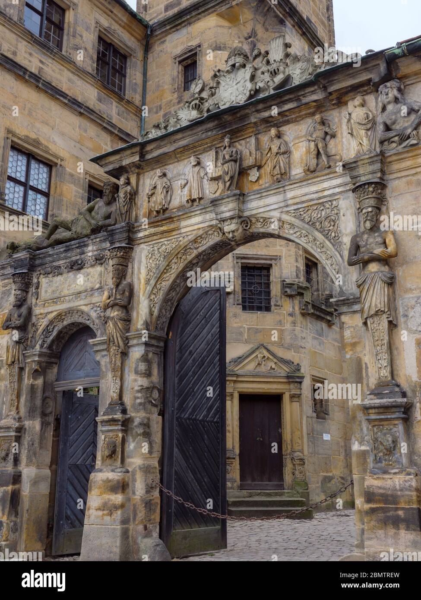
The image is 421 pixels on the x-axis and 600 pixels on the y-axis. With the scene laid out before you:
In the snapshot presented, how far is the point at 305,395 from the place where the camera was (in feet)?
50.1

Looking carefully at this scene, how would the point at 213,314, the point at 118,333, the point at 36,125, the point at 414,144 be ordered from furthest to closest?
the point at 36,125 → the point at 213,314 → the point at 118,333 → the point at 414,144

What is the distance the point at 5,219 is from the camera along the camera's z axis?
1179 cm

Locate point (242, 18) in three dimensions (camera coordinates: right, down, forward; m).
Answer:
(0.81, -7.11, 15.45)

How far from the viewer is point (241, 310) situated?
15.2m

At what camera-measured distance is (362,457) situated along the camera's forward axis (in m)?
6.07

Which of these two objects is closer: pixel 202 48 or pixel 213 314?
pixel 213 314

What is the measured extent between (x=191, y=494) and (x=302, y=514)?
6.08 meters

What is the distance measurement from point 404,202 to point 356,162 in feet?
2.21

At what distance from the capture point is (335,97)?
7082 mm

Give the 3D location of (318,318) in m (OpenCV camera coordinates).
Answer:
(2.92, 0.51, 16.47)

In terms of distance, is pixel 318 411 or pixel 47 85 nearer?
pixel 47 85

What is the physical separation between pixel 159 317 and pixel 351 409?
10.2 ft

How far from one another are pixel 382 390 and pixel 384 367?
0.78ft

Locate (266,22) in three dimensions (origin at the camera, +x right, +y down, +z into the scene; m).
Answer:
(1.42, -7.07, 15.60)

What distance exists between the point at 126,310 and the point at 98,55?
30.6ft

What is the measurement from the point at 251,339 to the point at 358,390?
889 cm

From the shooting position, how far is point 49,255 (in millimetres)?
9773

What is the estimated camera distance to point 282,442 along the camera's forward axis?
1500cm

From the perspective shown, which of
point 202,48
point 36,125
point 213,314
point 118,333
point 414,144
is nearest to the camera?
point 414,144

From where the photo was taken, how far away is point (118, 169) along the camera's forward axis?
9.07 meters

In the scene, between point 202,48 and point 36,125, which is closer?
point 36,125

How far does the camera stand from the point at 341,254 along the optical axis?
261 inches
